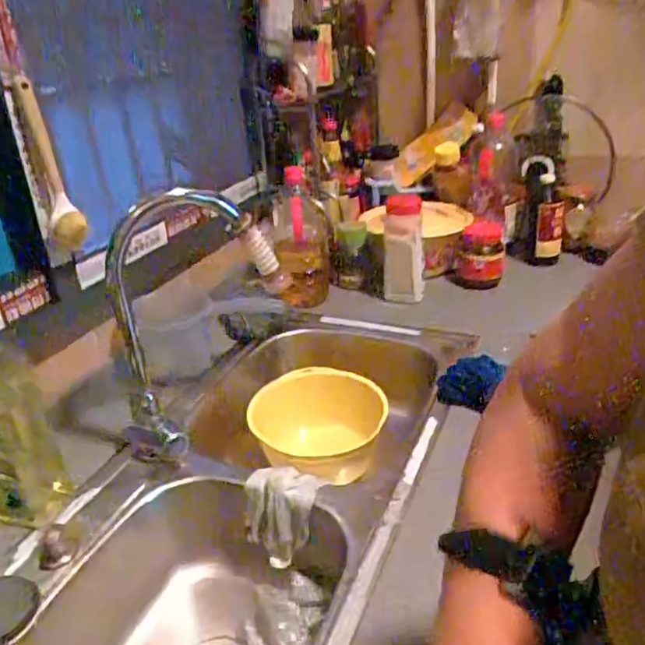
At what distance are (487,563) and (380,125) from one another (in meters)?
0.919

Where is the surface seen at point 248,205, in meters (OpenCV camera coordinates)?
(-0.142, -0.224, 1.165)

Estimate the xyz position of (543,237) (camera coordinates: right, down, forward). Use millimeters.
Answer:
(418, -161, 1154)

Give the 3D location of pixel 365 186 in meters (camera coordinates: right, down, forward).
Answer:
(0.090, -0.282, 1.265)

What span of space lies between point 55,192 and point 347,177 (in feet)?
1.997

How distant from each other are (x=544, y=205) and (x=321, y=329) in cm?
48.5

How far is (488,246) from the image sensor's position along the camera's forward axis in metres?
1.095

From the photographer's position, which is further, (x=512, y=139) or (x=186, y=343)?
(x=512, y=139)

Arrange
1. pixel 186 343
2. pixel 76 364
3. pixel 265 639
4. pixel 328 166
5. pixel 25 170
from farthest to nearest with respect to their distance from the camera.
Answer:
pixel 328 166
pixel 186 343
pixel 76 364
pixel 25 170
pixel 265 639

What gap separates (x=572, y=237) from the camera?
3.922 ft

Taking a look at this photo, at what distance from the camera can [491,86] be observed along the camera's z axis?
124.0 centimetres

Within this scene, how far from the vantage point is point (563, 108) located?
1229 millimetres

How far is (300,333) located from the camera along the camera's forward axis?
1048mm

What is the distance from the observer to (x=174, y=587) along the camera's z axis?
80.6 cm

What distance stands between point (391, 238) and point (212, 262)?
0.317 meters

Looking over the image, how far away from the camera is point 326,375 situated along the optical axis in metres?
1.044

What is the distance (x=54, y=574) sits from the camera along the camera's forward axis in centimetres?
65.9

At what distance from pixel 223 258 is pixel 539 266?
60.2 centimetres

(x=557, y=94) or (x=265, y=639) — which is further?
(x=557, y=94)

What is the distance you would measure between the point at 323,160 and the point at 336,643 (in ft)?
2.676

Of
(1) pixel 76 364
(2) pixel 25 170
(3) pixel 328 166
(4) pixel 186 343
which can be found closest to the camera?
(2) pixel 25 170

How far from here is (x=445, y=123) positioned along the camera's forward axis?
1.267 meters

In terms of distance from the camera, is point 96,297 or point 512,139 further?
point 512,139
